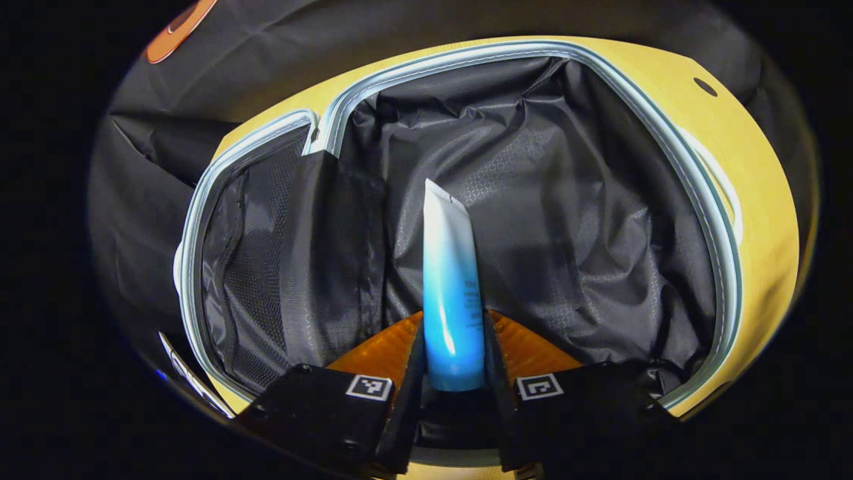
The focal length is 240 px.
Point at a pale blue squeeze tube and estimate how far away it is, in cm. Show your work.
Location: (450, 279)
Endpoints: (422, 285), (478, 284)
Size in the image = √((478 - 422)² + (285 - 284)²) = 56 px
True size ≈ 3.0 cm
Distance from the camera = focal length × true size / size in the image = 240 × 3.0 / 56 = 12.9 cm
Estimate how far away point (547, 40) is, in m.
0.149
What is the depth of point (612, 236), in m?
0.155
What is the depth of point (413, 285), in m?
0.170
